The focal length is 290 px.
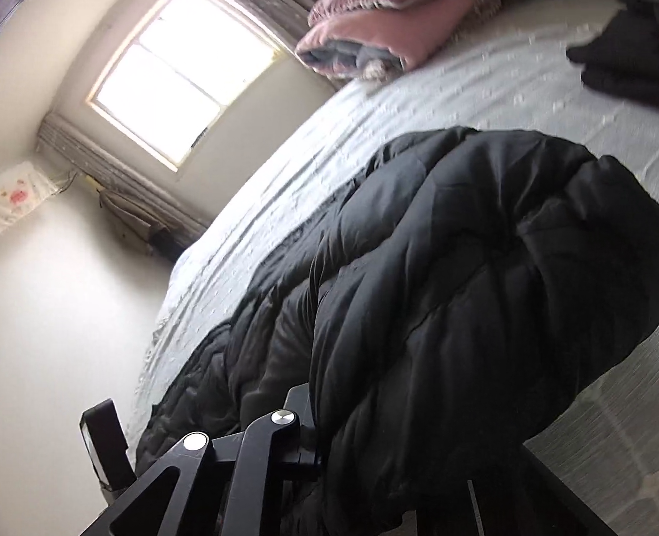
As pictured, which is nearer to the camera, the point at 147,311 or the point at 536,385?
the point at 536,385

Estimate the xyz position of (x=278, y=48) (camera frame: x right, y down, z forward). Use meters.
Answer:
(-0.477, -1.925, 1.990)

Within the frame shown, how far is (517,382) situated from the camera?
0.183 feet

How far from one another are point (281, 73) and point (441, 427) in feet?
8.951

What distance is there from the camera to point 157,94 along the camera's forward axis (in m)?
2.011

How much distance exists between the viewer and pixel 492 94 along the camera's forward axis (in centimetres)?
32.4

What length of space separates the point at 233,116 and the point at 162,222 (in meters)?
1.107

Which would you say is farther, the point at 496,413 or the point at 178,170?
the point at 178,170

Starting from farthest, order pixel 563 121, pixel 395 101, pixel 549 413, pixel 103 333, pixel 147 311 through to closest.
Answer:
pixel 147 311 > pixel 103 333 > pixel 395 101 > pixel 563 121 > pixel 549 413

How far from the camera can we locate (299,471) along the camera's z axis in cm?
6.2

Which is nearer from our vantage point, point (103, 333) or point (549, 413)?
point (549, 413)

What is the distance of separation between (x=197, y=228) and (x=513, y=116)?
262.4cm

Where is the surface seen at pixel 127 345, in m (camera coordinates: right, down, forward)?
(-1.417, 0.502, 1.614)

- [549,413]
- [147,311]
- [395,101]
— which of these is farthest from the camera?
[147,311]

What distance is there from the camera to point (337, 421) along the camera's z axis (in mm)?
75

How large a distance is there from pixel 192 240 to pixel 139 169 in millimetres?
919

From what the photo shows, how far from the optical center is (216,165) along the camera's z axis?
2413 mm

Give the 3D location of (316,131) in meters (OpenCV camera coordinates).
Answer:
(-0.052, -0.494, 0.973)

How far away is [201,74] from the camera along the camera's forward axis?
2038 mm

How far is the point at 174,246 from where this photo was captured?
2.398 m

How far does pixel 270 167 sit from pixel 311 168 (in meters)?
0.601

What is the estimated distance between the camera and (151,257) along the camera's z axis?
7.548 ft

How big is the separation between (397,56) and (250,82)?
1.988 meters
